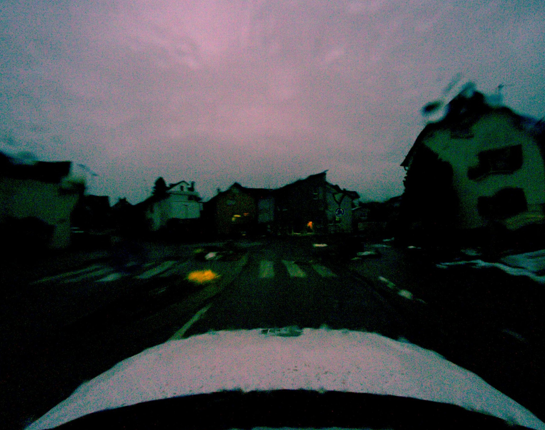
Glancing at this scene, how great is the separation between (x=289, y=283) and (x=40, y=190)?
21.7 meters

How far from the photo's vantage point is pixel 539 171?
47.9ft

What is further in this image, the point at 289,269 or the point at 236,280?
the point at 289,269

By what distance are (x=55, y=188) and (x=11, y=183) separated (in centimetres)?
234

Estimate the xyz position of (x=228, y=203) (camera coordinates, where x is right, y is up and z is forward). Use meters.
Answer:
(-9.66, 2.39, 58.99)

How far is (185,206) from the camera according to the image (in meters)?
43.3

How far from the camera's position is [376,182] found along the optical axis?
15218mm

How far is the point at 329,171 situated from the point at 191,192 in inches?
1428

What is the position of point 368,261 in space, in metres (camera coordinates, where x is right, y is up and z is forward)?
(3.91, -1.87, 10.80)

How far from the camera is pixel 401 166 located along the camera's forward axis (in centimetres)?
2135

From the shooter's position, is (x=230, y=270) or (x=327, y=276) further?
(x=230, y=270)

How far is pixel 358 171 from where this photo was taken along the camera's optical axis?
1524 cm

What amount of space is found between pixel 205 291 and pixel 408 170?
55.0ft

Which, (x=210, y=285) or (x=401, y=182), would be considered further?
(x=401, y=182)

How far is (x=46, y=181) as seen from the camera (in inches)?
796

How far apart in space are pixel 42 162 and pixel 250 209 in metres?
40.8

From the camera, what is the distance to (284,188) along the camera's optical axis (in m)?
44.8

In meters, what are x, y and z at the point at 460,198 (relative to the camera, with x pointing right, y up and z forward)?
(12.68, 1.10, 17.89)

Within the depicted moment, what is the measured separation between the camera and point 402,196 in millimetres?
18423

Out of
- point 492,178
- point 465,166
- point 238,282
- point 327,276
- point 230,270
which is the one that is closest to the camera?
point 238,282

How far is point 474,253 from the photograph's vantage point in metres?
10.4

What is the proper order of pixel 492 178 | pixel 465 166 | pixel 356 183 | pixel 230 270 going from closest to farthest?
pixel 230 270 < pixel 356 183 < pixel 492 178 < pixel 465 166

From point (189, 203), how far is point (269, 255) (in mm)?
32079
